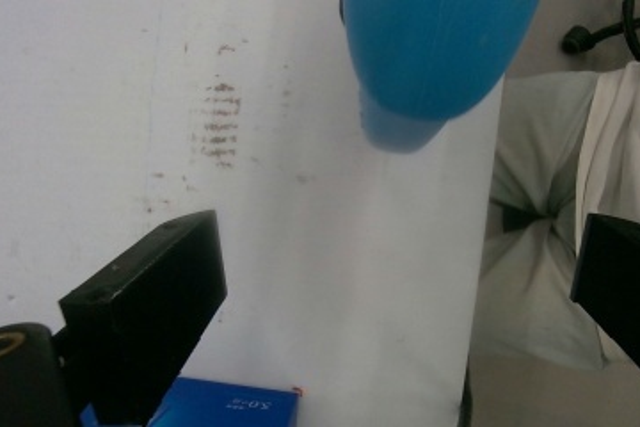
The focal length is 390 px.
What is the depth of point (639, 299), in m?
0.07
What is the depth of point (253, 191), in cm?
33.6
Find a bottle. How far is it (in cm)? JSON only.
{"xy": [427, 61], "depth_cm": 9.7}
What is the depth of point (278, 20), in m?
0.33
